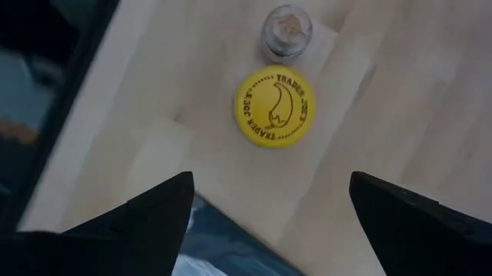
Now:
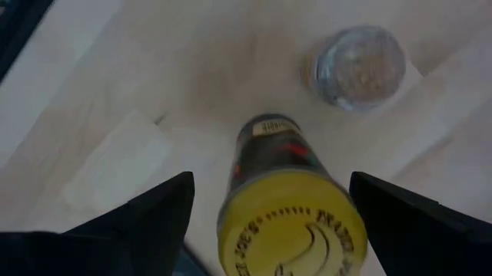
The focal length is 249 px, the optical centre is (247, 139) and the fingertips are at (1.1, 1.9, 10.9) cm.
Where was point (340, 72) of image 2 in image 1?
[274, 29]
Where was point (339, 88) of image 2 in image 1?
[278, 40]
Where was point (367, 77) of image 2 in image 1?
[290, 28]
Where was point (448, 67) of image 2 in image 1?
[350, 22]
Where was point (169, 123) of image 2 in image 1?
[184, 116]
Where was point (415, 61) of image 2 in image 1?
[328, 24]
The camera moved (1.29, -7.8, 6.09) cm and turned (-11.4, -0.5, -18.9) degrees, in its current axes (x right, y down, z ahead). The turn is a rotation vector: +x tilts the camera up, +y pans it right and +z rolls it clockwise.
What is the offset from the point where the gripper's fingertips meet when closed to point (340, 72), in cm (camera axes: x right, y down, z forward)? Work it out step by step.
In image 1: (274, 29)
Lens distortion: small
Without the rotation = (274, 29) rotated by (11.4, 0.5, 18.9) degrees = (326, -18)
Disparity in y = -18 - 72 = -90 px
Pixels from centre = -18 - 139 = -157 px
Depth = (focal length * move down - pixels from centre * move ahead) / disparity = (249 * (-7.8) - (-157) * 6.09) / (-90) = (-1942.2 - (-956.13)) / (-90) = -986.07 / (-90) = 11.0 cm
Right of the camera = (x - centre x) * depth / focal length = (340 - 247) * 11.0 / 249 = 4.1 cm
Down from the camera = (y - centre y) * depth / focal length = (72 - 139) * 11.0 / 249 = -3.0 cm
From the fingertips = (right, down, depth) - fingertips = (4.1, -3.0, 11.0) - (1.1, 1.9, 10.9) = (3.0, -4.9, 0.1) cm
If I closed now, would that point be between the fingertips? no
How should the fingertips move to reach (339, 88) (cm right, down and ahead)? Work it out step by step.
In image 1: (278, 40)
Lens distortion: small
Without the rotation = (278, 40) rotated by (11.4, 0.5, 18.9) degrees = (326, -4)
Disparity in y = -4 - 88 = -92 px
Pixels from centre = -4 - 139 = -143 px
Depth = (focal length * move down - pixels from centre * move ahead) / disparity = (249 * (-7.8) - (-143) * 6.09) / (-92) = (-1942.2 - (-870.87)) / (-92) = -1071.33 / (-92) = 11.6 cm
Right of the camera = (x - centre x) * depth / focal length = (339 - 247) * 11.6 / 249 = 4.3 cm
Down from the camera = (y - centre y) * depth / focal length = (88 - 139) * 11.6 / 249 = -2.4 cm
From the fingertips = (right, down, depth) - fingertips = (4.3, -2.4, 11.6) - (1.1, 1.9, 10.9) = (3.2, -4.3, 0.7) cm
If I closed now, would that point be between the fingertips? no
